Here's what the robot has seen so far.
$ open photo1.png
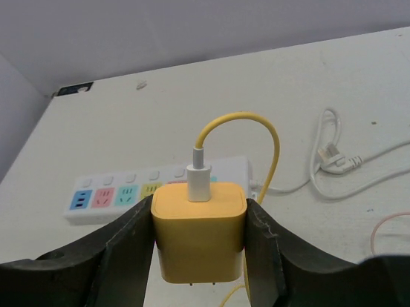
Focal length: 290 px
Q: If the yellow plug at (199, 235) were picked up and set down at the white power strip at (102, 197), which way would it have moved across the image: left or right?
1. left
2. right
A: 1.
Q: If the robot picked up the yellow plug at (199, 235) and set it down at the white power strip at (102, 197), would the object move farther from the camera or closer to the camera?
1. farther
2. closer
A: 1.
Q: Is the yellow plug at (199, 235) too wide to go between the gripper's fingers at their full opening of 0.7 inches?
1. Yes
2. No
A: 1.
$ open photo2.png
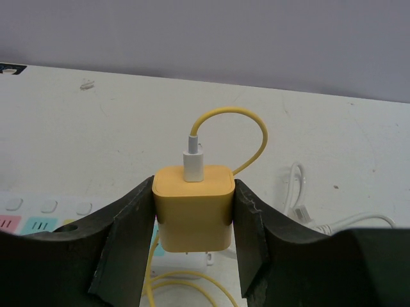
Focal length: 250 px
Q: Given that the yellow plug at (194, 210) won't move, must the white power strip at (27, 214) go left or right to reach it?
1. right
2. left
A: 1.
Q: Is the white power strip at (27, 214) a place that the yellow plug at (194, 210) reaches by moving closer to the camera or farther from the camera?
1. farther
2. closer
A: 1.
